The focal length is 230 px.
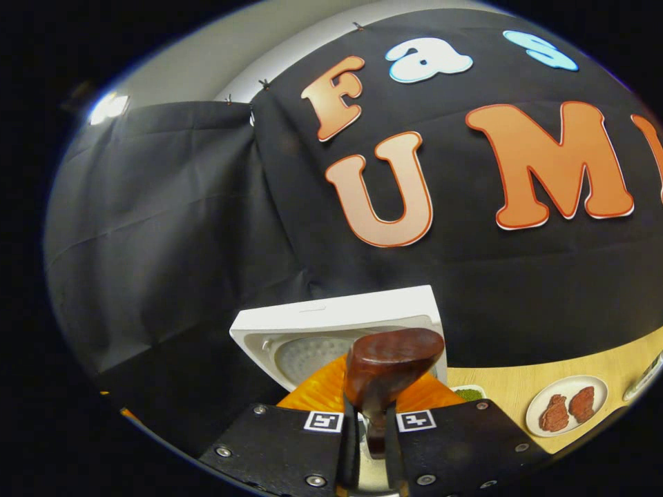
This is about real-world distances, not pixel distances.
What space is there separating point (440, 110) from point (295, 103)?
22.85 inches

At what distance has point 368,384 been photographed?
69mm

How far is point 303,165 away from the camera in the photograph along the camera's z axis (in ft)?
2.504

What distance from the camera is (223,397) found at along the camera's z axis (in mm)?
496

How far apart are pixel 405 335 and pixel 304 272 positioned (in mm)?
841

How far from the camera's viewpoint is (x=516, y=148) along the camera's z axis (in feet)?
0.954

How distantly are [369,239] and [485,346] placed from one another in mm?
524

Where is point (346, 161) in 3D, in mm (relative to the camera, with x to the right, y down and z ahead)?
(36, -292, 609)

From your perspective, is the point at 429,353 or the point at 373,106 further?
the point at 373,106

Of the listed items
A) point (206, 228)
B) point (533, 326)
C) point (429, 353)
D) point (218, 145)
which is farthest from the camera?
point (218, 145)

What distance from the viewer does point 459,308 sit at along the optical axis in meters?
0.512

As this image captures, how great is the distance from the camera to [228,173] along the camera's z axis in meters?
0.772

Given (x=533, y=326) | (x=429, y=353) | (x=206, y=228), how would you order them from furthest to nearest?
1. (x=206, y=228)
2. (x=533, y=326)
3. (x=429, y=353)

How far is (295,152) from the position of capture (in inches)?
30.33

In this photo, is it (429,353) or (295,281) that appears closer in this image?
(429,353)

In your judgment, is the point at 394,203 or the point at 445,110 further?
the point at 394,203

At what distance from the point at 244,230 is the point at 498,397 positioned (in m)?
0.957

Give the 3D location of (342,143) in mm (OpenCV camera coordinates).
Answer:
(21, -358, 603)

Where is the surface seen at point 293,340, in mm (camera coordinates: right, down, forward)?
(-42, 104, 204)

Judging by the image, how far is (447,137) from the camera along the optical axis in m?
0.390

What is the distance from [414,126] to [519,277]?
1.598 ft

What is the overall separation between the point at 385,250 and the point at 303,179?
42.6 cm

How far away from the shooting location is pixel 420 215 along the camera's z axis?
508 millimetres
